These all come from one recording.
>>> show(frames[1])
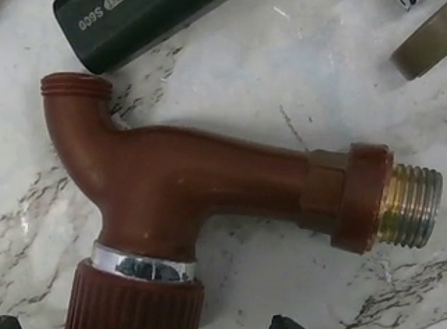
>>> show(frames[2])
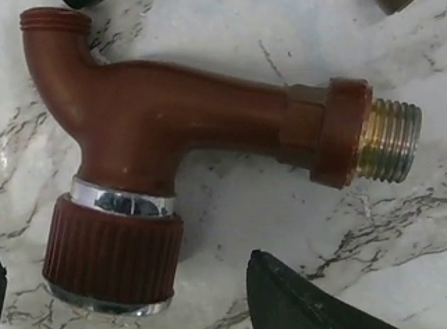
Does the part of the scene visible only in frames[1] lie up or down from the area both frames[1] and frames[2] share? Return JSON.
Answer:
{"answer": "up"}
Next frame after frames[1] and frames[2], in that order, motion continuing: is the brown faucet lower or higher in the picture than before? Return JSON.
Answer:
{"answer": "higher"}
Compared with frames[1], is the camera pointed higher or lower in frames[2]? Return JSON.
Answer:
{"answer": "lower"}
